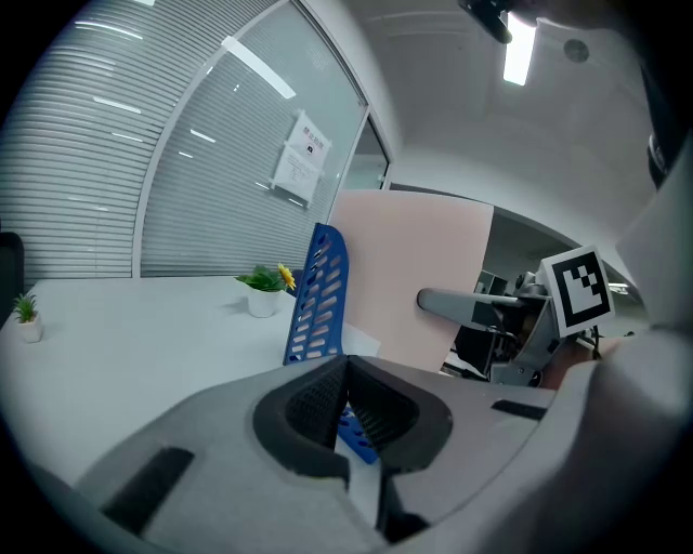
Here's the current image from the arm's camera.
Taking depth into account, what's the distance between the holder @ (319, 291) and the folder @ (417, 275)? Reply in plain English. Around 152 millimeters, point to point.
whether the folder @ (417, 275) is farther from the viewer than the spot at pixel (348, 165) Nope
Is it the holder @ (319, 291) or the spot at pixel (255, 279) that's closer to the camera? Reply in plain English. Pretty sure it's the holder @ (319, 291).
Figure out the depth difference between the spot at pixel (322, 208) and the closer spot at pixel (412, 254)
Reply in plain English. Approximately 981 millimeters.
